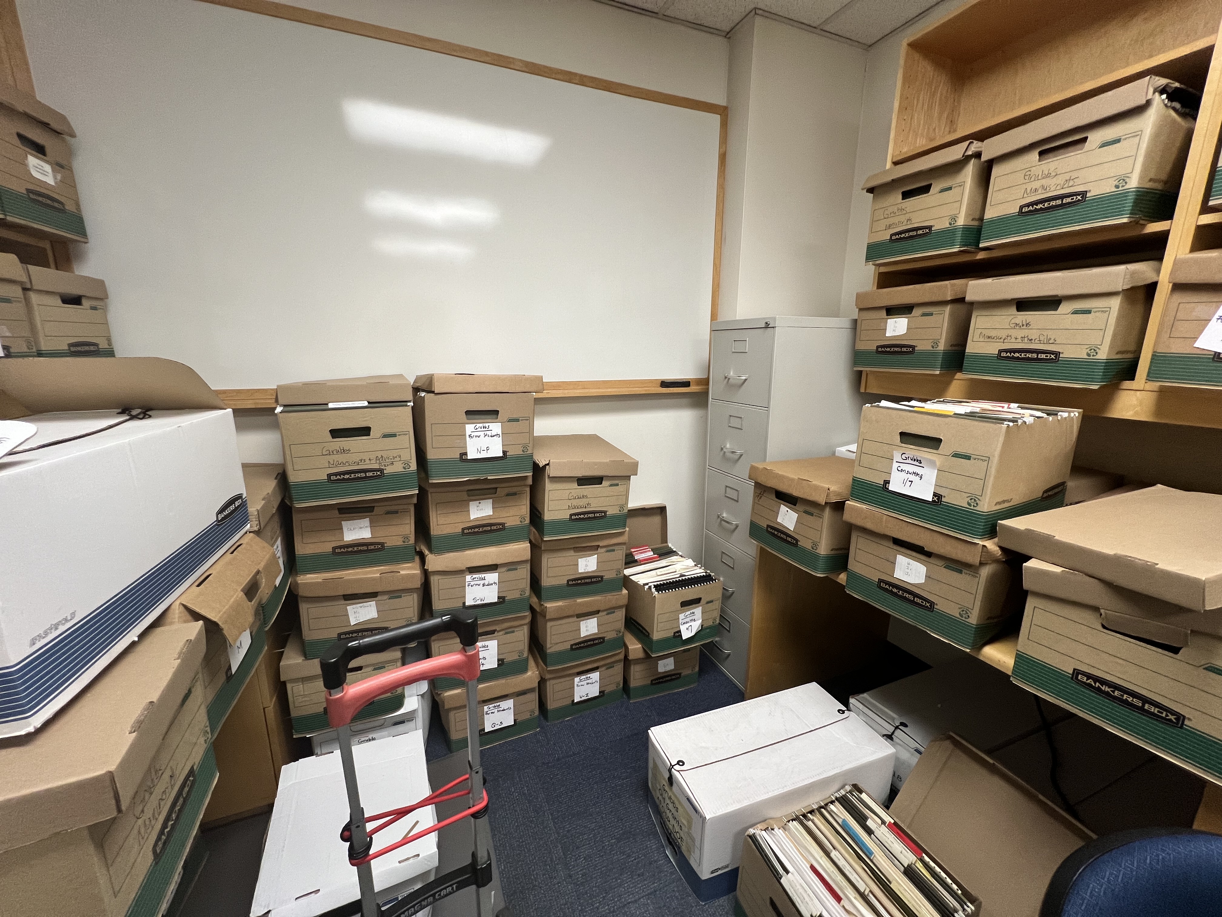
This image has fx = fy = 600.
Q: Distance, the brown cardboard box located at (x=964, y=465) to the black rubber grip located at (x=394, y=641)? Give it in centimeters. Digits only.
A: 108.2
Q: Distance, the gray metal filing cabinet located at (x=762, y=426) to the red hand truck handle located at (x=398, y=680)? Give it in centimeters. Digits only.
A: 135.4
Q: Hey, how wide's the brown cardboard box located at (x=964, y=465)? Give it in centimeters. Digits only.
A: 26.8
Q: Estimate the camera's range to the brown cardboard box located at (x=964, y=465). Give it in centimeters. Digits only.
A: 117.3
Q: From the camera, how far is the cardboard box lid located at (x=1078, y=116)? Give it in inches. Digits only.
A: 48.2
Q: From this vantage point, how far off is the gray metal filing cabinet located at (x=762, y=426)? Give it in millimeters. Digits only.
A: 1909
